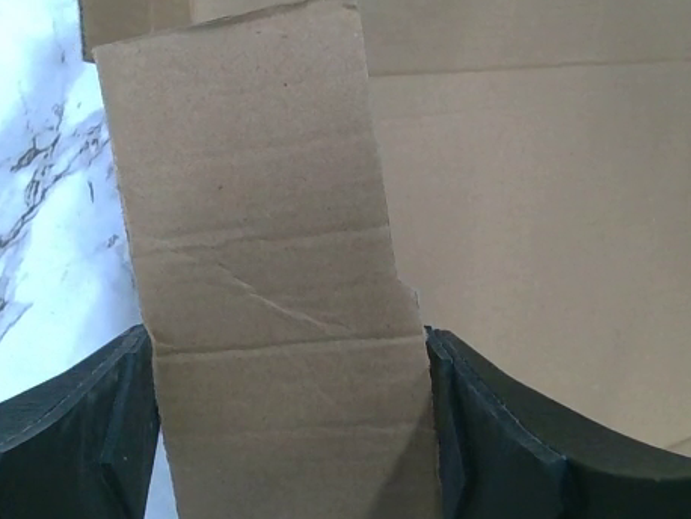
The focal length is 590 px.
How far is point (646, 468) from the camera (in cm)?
6.3
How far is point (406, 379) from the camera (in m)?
0.124
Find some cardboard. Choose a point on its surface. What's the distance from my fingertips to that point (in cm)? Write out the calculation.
Where the fingertips would meet: pixel (295, 343), depth ≈ 14.9 cm
Cardboard: pixel (281, 314), depth ≈ 12.7 cm
Ahead = object depth - fingertip depth = 12.7 - 14.9 = -2.2 cm
Right of the fingertips ≈ -0.2 cm
Down from the fingertips ≈ -0.9 cm
Total distance = √(ahead² + right² + down²) = √((-2.2)² + (-0.2)² + (-0.9)²) = 2.4 cm
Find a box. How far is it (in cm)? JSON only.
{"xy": [590, 177], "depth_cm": 26.4}
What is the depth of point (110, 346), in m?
0.127
